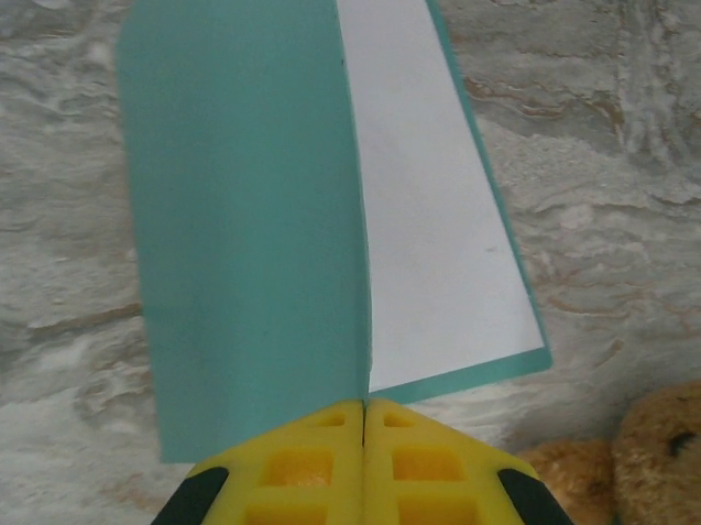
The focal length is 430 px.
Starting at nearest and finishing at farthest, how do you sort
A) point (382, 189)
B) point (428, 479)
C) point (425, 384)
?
point (428, 479) → point (425, 384) → point (382, 189)

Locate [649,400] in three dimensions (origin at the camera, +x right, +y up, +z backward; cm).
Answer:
(16.3, -7.5, -23.1)

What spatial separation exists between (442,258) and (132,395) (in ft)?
0.74

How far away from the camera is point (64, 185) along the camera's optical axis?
1.049 ft

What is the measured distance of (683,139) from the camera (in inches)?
11.70

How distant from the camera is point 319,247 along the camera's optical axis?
0.976ft

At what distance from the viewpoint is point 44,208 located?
12.48 inches

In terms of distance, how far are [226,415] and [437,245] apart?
17.7 cm

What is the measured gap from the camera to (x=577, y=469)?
0.765 feet

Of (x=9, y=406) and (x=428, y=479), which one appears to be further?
(x=9, y=406)

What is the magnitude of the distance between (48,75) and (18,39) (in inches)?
1.81

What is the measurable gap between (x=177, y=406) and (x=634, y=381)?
292 millimetres

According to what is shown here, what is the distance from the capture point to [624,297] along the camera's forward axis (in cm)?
27.7

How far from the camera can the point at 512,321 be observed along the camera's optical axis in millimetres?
278

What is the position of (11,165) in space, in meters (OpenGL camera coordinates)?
(-0.256, 0.073, -0.326)

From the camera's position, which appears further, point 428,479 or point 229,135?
point 229,135

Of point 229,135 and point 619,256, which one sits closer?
point 619,256

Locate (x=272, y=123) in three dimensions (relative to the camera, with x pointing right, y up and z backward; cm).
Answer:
(-5.7, 10.1, -31.6)

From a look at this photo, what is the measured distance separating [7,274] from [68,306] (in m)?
0.05

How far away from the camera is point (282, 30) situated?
1.086 ft

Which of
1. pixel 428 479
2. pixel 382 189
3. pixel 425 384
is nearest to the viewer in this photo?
pixel 428 479

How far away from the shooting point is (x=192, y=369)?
11.23 inches

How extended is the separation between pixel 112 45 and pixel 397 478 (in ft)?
1.30
